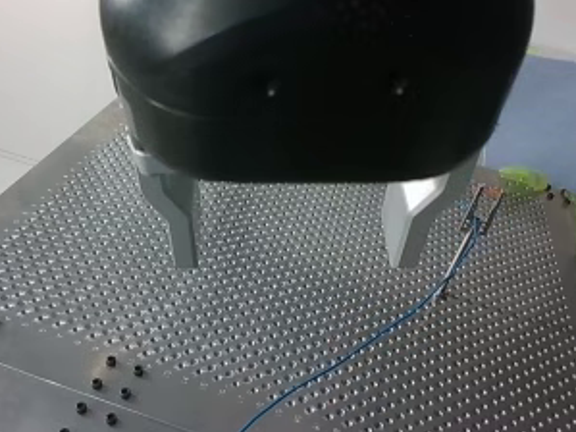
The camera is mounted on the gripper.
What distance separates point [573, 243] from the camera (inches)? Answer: 37.6 inches
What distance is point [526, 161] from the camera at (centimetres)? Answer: 120.9 centimetres
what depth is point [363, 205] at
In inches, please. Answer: 36.3 inches
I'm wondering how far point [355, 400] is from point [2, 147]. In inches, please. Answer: 68.6 inches
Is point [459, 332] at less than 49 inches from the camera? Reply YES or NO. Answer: YES
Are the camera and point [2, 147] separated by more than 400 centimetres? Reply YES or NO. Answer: NO
